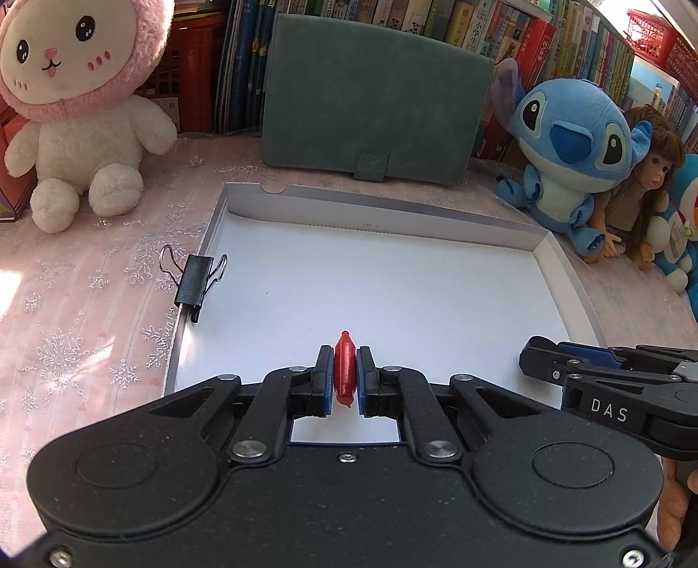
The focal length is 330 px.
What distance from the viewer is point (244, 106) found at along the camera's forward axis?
0.314 metres

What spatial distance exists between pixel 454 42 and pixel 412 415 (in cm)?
40.6

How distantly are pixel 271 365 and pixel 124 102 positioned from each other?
24.2 cm

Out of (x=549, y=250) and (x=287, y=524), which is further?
(x=549, y=250)

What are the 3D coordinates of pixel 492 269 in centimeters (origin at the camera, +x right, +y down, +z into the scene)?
(12.7, -0.5, 26.6)

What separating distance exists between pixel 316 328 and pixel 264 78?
0.261 metres

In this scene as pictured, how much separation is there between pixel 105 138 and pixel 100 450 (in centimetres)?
25.4

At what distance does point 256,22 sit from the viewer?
243 millimetres

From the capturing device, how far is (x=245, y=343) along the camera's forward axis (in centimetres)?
17.9

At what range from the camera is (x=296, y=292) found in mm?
210

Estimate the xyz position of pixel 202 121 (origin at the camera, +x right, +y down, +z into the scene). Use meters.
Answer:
(-0.159, -0.169, 0.305)

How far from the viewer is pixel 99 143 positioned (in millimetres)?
192

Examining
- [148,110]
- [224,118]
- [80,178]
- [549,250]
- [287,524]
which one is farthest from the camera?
[224,118]

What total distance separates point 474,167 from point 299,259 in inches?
10.67

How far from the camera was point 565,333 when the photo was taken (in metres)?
0.239

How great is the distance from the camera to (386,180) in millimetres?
325

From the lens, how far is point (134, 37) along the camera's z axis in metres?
0.141

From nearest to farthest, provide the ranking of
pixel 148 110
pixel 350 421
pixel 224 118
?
pixel 350 421 < pixel 148 110 < pixel 224 118

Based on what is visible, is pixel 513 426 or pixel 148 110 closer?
pixel 513 426

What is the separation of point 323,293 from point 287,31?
8.72 inches

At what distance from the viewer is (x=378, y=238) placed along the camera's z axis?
259 mm

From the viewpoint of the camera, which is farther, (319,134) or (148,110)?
(319,134)

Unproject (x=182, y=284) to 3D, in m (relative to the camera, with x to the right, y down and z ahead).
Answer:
(-0.087, 0.005, 0.157)
